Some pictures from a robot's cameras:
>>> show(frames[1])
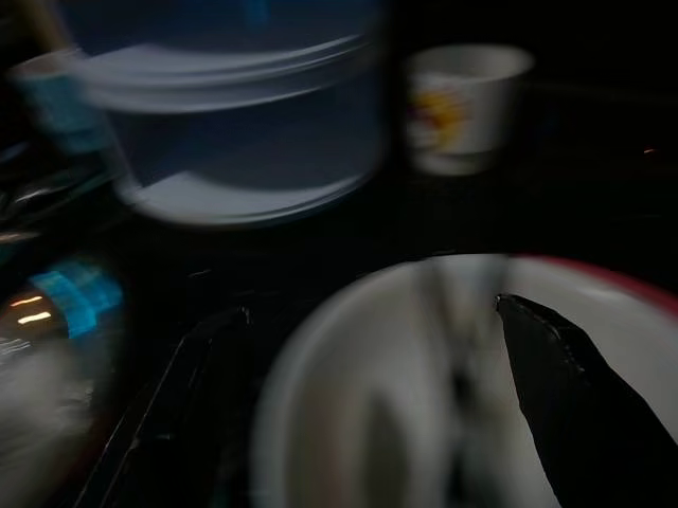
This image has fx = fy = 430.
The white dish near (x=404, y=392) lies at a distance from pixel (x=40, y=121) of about 49.0 centimeters.
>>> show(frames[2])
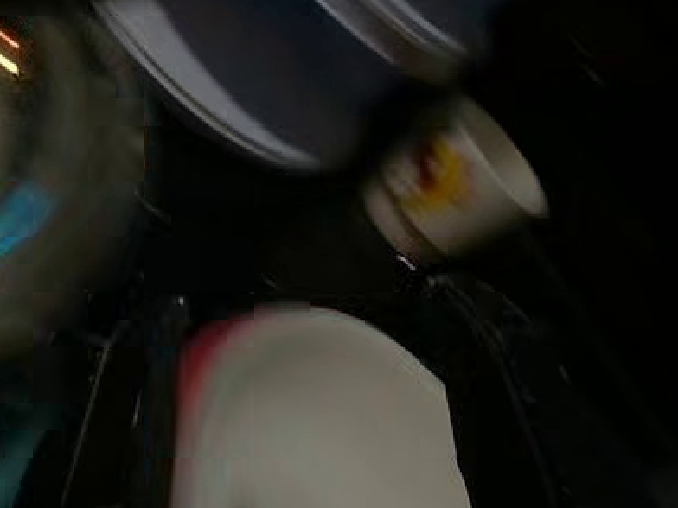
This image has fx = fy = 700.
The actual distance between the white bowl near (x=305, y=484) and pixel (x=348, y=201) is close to 21.7 centimeters.
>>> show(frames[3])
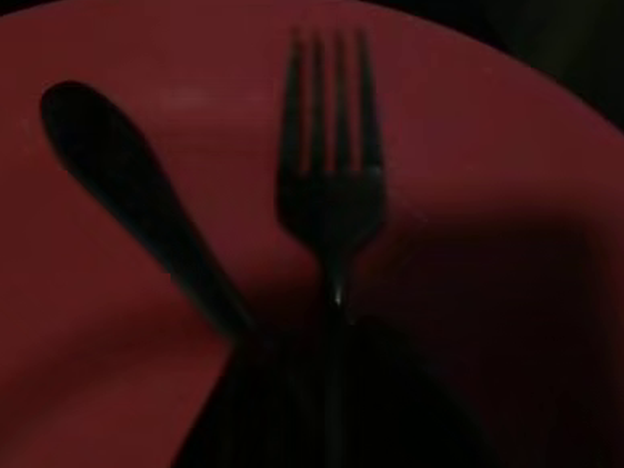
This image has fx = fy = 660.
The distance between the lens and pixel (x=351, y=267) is 12.5 centimeters.
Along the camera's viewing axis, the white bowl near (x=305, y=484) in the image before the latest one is 24.0 centimeters out.
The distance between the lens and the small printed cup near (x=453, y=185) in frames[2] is 42.3 centimeters.
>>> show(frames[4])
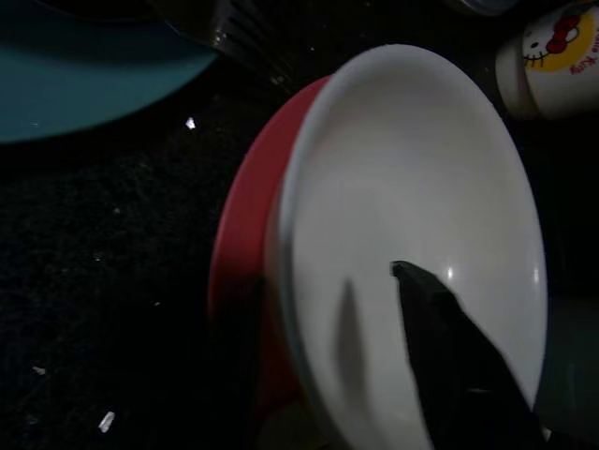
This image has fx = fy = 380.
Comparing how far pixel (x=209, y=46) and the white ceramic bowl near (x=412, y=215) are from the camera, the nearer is pixel (x=209, y=46).
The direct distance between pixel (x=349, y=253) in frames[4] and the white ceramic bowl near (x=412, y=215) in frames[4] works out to 4.4 centimeters.
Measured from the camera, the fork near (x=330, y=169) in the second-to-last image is 12.8 centimeters away.
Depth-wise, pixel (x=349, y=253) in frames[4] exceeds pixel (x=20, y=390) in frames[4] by 5.6 centimeters.
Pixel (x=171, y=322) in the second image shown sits 9.7 centimeters from the camera.
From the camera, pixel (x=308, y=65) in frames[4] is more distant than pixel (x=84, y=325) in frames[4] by 5.9 centimeters.
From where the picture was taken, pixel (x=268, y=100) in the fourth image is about 16.5 centimeters away.
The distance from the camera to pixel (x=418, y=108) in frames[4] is 15.6 centimeters.
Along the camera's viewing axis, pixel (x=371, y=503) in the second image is 26.0 centimeters out.
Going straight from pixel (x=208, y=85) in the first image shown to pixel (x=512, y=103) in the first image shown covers 22.0 centimeters.
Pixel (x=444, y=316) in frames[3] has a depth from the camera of 13.4 centimeters.
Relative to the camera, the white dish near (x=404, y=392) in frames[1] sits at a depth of 17.6 centimeters.
